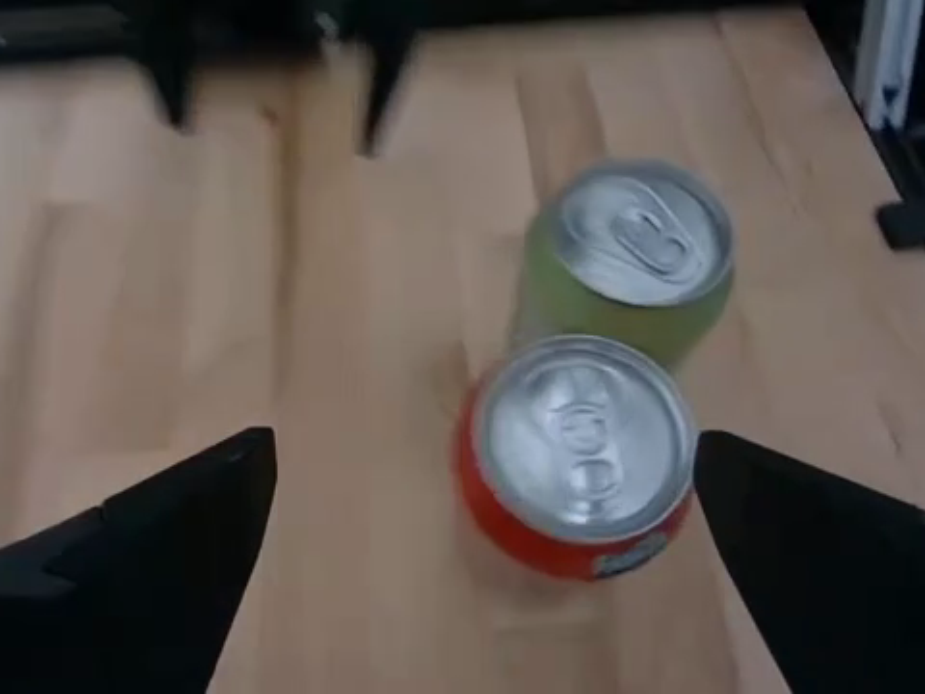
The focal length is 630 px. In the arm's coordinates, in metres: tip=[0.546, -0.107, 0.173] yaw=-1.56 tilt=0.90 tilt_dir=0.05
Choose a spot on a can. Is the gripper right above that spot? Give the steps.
Can: at (575, 444)
Spot straight below the gripper: (488, 546)
Offset right in the image ≈ 0.022 m
Offset up in the image ≈ 0.022 m
Image right, in the arm's axes = (cos(yaw), sin(yaw)) = (cos(-1.56), sin(-1.56)) = (0.011, -1.000)
Image up, in the arm's axes = (-sin(yaw), cos(yaw)) = (1.000, 0.011)
Move = offset right × image right + offset up × image up = 0.022 × (0.011, -1.000) + 0.022 × (1.000, 0.011) = (0.022, -0.022) m
Target = tip + move = (0.546, -0.107) + (0.022, -0.022) = (0.568, -0.129) m
Distance to move = √(0.022² + (-0.022)²) = 0.031 m
Lined up (within 0.02 m)? 0.031 ≥ 0.02, so no
